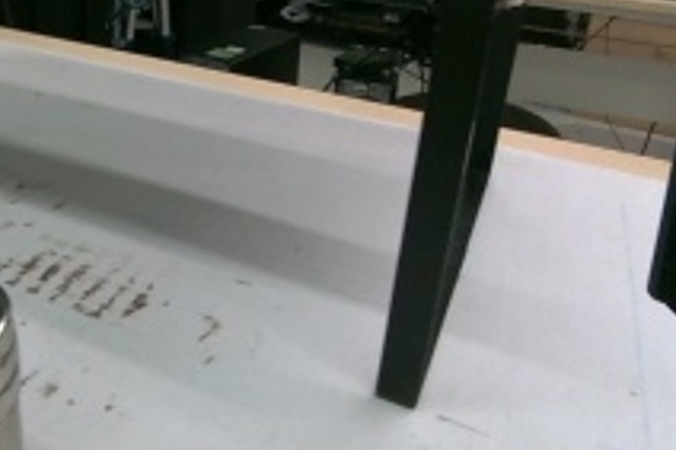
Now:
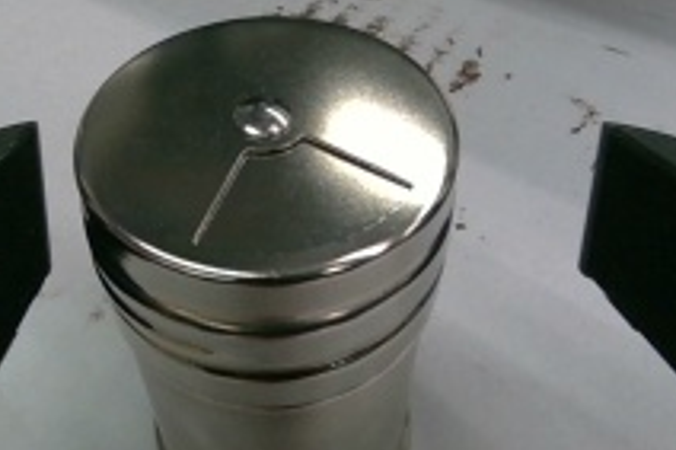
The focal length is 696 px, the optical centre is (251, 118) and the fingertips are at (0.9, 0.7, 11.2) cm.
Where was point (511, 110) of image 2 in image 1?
[162, 326]
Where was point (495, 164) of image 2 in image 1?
[143, 364]
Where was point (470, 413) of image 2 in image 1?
out of view
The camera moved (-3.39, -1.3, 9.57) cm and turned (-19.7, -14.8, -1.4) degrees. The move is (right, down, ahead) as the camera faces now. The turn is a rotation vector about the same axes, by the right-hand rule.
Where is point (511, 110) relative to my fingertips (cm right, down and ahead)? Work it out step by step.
In image 1: (162, 326)
Lens distortion: small
Corrected for the turn = (162, 326) rotated by (19.7, 14.8, 1.4) degrees = (343, 80)
Shift in x = 343 - 511 = -168 px
Pixels from centre = 343 - 251 = 92 px
Depth = (focal length · move right - pixels from centre · move ahead) / shift = (696 · (-3.39) - 92 · 9.57) / (-168) = (-2359.44 - 880.44) / (-168) = -3239.88 / (-168) = 19.3 cm
Right of the camera = (x - centre x) · depth / focal length = (511 - 251) · 19.3 / 696 = 7.2 cm
Down from the camera = (y - centre y) · depth / focal length = (110 - 118) · 19.3 / 696 = -0.2 cm
From the fingertips = (right, down, depth) - fingertips = (7.2, -0.2, 19.3) - (0.9, 0.7, 11.2) = (6.3, -0.9, 8.1) cm
Between the fingers? no
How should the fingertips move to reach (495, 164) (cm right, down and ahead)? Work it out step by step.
In image 1: (143, 364)
Lens distortion: small
Corrected for the turn = (143, 364) rotated by (19.7, 14.8, 1.4) degrees = (324, 113)
Shift in x = 324 - 495 = -171 px
Pixels from centre = 324 - 251 = 73 px
Depth = (focal length · move right - pixels from centre · move ahead) / shift = (696 · (-3.39) - 73 · 9.57) / (-171) = (-2359.44 - 698.61) / (-171) = -3058.05 / (-171) = 17.9 cm
Right of the camera = (x - centre x) · depth / focal length = (495 - 251) · 17.9 / 696 = 6.3 cm
Down from the camera = (y - centre y) · depth / focal length = (164 - 118) · 17.9 / 696 = 1.2 cm
From the fingertips = (right, down, depth) - fingertips = (6.3, 1.2, 17.9) - (0.9, 0.7, 11.2) = (5.4, 0.5, 6.7) cm
Between the fingers? no
